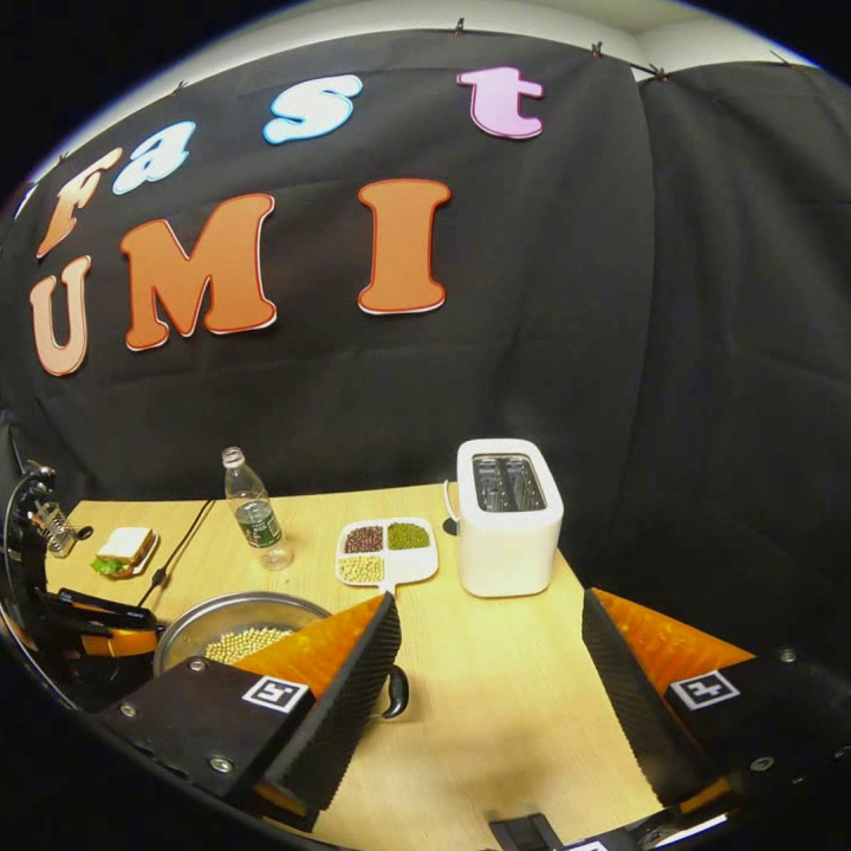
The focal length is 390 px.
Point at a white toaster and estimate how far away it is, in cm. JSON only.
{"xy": [510, 494], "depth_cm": 43.8}
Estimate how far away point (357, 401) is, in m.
0.702
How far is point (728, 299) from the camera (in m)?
0.529
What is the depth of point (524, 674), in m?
0.363
